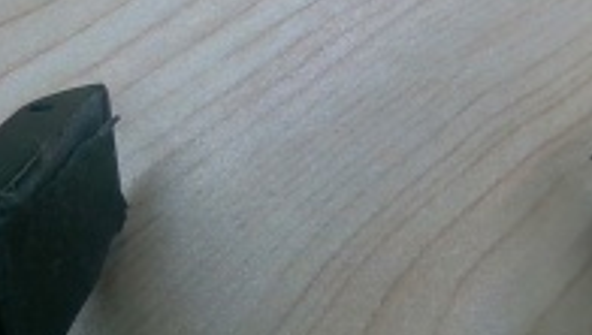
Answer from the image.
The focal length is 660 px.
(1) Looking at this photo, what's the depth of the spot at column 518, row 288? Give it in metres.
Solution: 0.098 metres
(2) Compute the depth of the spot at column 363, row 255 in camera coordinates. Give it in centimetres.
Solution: 10.1 centimetres
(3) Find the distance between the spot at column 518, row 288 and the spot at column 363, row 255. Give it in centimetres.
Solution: 2.4 centimetres
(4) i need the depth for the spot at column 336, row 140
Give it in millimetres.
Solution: 108 millimetres
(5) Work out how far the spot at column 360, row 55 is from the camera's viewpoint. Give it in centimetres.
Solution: 11.4 centimetres
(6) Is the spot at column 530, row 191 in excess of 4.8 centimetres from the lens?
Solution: yes
